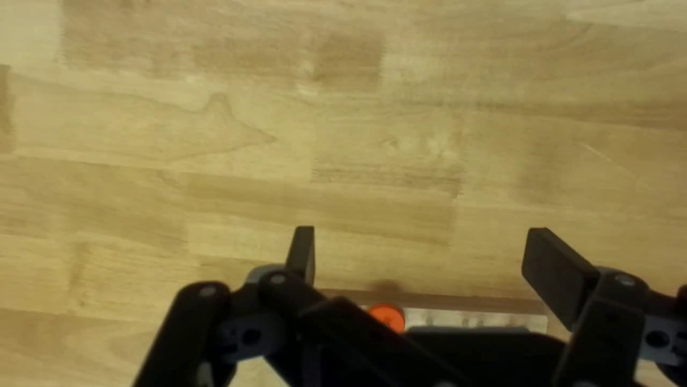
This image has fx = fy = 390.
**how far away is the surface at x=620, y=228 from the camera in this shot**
35.0 centimeters

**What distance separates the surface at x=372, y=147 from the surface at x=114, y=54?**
23.6 centimeters

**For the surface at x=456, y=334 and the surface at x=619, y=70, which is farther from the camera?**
the surface at x=619, y=70

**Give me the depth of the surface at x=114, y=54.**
33.8 centimeters

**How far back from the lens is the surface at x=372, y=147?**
34.3 centimeters

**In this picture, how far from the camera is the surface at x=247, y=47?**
33.2 centimeters

